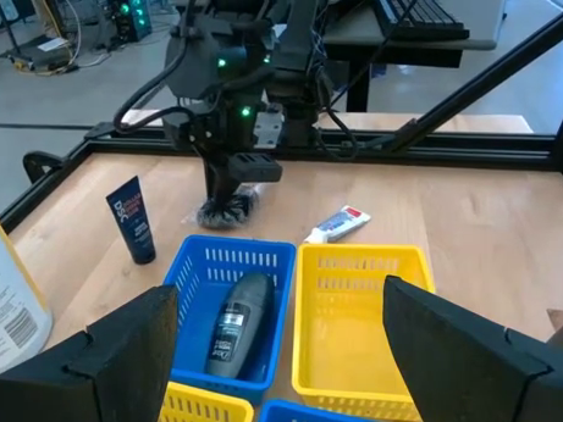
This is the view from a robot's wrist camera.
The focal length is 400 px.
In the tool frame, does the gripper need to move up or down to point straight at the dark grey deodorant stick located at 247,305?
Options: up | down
down
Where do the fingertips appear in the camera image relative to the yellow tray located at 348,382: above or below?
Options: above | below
above
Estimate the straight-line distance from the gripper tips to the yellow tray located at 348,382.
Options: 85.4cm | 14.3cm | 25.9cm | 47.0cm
25.9cm
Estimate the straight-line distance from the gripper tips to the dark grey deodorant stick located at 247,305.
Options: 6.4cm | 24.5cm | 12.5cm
24.5cm
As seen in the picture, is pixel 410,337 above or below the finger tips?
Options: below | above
below
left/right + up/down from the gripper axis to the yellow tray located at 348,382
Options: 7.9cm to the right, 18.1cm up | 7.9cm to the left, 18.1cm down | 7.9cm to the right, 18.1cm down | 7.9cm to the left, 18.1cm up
7.9cm to the right, 18.1cm down
